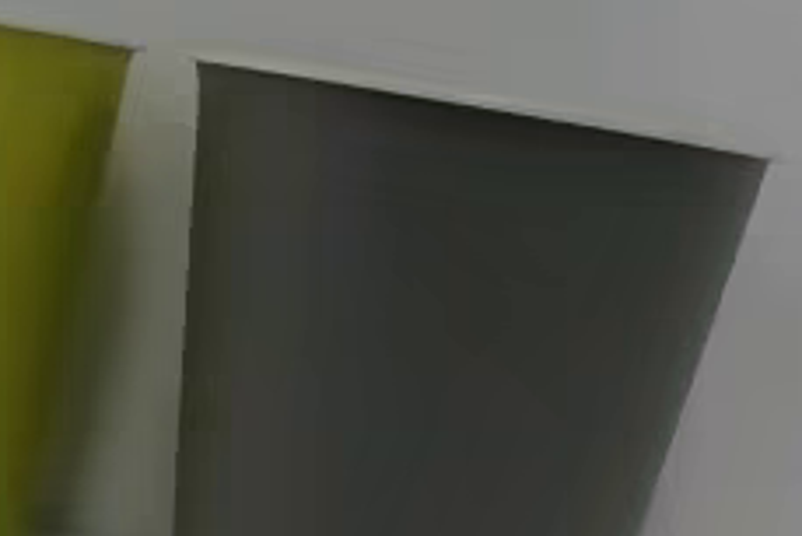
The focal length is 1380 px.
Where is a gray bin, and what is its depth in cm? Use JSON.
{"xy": [425, 425], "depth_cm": 42.2}
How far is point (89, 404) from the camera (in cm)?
65.0
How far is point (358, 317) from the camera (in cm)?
41.6
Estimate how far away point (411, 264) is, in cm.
40.5
